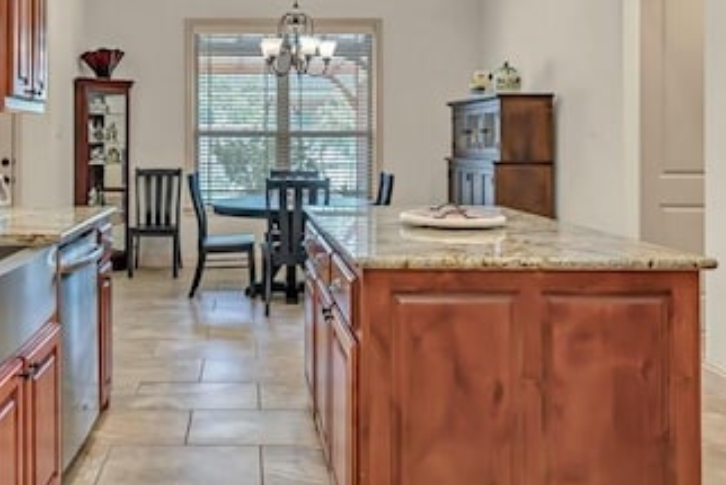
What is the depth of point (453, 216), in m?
2.962
